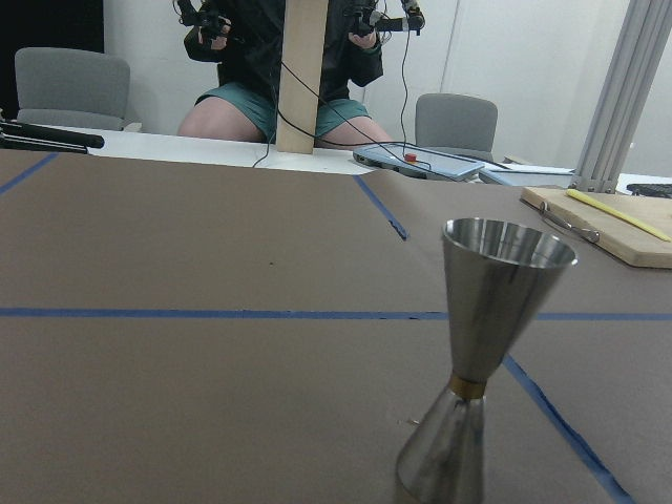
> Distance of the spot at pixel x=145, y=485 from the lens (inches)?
8 inches.
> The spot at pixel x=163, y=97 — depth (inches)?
93 inches.
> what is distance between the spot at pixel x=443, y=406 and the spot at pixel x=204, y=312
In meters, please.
0.18 meters.
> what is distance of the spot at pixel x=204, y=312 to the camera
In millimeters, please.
329 millimeters.
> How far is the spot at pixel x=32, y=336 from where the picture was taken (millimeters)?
282 millimeters.
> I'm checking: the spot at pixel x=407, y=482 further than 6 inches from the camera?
Yes.
